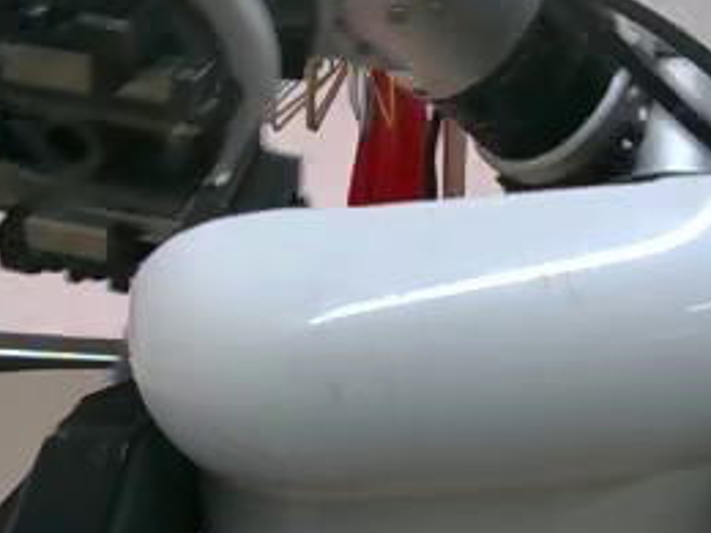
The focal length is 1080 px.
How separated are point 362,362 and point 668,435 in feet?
0.07

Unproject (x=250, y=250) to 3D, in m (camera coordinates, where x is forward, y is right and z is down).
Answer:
(0.080, -0.008, -0.001)

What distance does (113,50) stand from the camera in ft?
0.64

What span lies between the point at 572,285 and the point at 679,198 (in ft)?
0.04

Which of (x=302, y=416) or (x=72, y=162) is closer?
(x=302, y=416)

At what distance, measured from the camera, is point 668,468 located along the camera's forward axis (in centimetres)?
8.2

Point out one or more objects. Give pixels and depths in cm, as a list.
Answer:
- case [496,367]: 7.5 cm

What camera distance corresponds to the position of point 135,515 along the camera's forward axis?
0.07m

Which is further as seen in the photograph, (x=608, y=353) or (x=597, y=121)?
(x=597, y=121)

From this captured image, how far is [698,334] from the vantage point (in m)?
0.07

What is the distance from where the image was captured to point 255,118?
22.7 cm

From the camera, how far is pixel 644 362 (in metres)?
0.07

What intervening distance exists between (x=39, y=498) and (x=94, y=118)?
5.54 inches

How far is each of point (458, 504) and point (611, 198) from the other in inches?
1.06

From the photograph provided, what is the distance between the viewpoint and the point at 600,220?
0.264 ft

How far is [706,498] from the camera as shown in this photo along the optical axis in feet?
0.28

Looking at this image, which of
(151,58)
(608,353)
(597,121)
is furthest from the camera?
(597,121)

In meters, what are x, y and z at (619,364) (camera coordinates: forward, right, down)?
(0.075, 0.018, 0.007)
